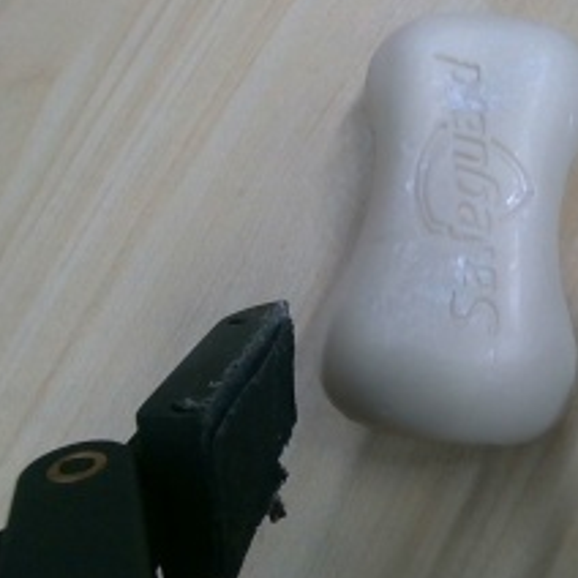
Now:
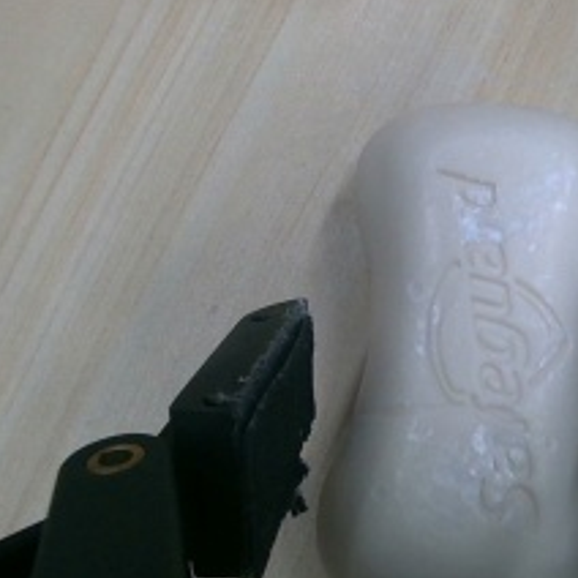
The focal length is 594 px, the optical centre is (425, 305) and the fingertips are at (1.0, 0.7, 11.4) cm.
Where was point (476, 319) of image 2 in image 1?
[457, 169]
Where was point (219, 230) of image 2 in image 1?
[251, 129]
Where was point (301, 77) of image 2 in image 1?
[329, 7]
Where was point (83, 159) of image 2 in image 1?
[140, 67]
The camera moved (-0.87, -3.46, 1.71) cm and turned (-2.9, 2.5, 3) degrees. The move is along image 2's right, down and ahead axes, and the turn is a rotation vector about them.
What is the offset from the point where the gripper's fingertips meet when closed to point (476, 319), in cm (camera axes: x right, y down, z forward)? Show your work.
In image 1: (457, 169)
Lens distortion: small
Without the rotation = (457, 169) rotated by (2.9, -2.5, -3) degrees = (423, 136)
Parallax in y = 136 − 319 = -183 px
Pixels from centre = 136 − 305 = -169 px
Depth = (focal length × move down − pixels from centre × move ahead) / parallax = (594 × (-3.46) − (-169) × 1.71) / (-183) = (-2055.24 − (-288.99)) / (-183) = -1766.25 / (-183) = 9.7 cm
Right of the camera = (x − centre x) × depth / focal length = (476 − 425) × 9.7 / 594 = 0.8 cm
Down from the camera = (y − centre y) × depth / focal length = (319 − 305) × 9.7 / 594 = 0.2 cm
Offset = (right, down, depth) − fingertips = (0.8, 0.2, 9.7) − (1.0, 0.7, 11.4) = (-0.2, -0.5, -1.7) cm
If I closed now, would that point be between the fingertips? maybe
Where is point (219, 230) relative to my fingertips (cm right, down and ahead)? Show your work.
In image 1: (251, 129)
Lens distortion: small
Without the rotation = (251, 129) rotated by (2.9, -2.5, -3) degrees = (209, 103)
Parallax in y = 103 − 230 = -127 px
Pixels from centre = 103 − 305 = -202 px
Depth = (focal length × move down − pixels from centre × move ahead) / parallax = (594 × (-3.46) − (-202) × 1.71) / (-127) = (-2055.24 − (-345.42)) / (-127) = -1709.82 / (-127) = 13.5 cm
Right of the camera = (x − centre x) × depth / focal length = (219 − 425) × 13.5 / 594 = -4.7 cm
Down from the camera = (y − centre y) × depth / focal length = (230 − 305) × 13.5 / 594 = -1.7 cm
Offset = (right, down, depth) − fingertips = (-4.7, -1.7, 13.5) − (1.0, 0.7, 11.4) = (-5.7, -2.4, 2.1) cm
If I closed now, would that point be between the fingertips? no
